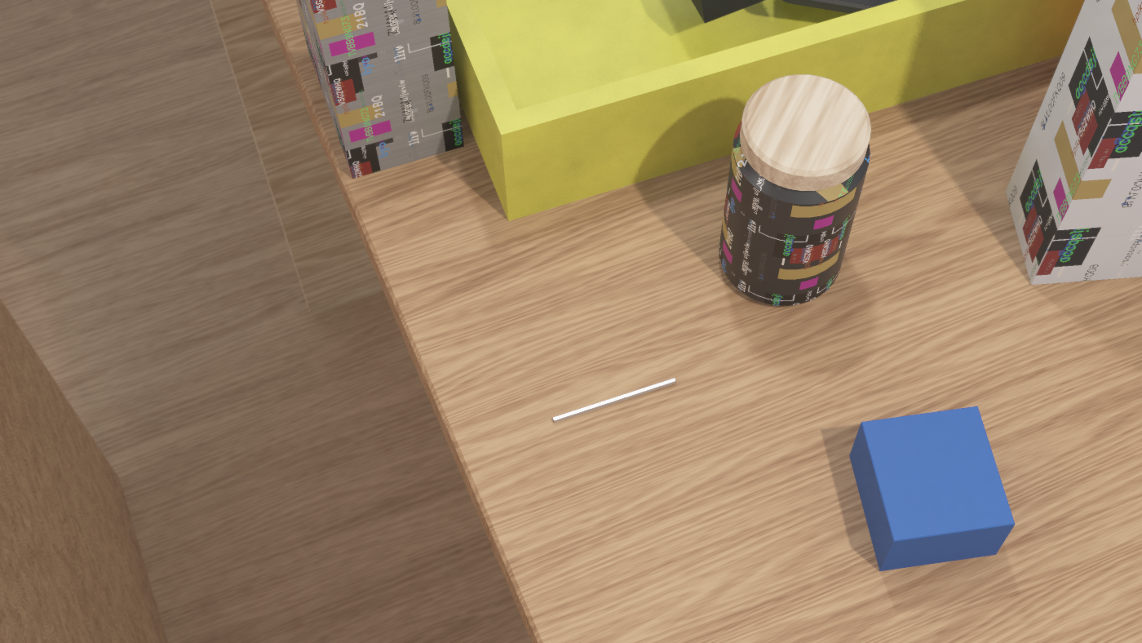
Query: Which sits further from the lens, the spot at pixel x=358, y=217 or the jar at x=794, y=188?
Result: spot at pixel x=358, y=217
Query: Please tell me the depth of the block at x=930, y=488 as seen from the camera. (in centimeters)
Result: 67.2
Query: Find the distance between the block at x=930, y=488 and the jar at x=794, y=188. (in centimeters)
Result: 14.8
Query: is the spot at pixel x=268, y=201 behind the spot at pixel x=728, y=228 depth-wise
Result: yes
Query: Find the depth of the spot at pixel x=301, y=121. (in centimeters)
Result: 155.9
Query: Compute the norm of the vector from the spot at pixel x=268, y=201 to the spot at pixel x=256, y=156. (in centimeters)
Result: 7.8
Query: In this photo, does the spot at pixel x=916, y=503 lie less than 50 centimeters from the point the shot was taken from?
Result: no
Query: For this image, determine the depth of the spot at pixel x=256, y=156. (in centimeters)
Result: 199.2
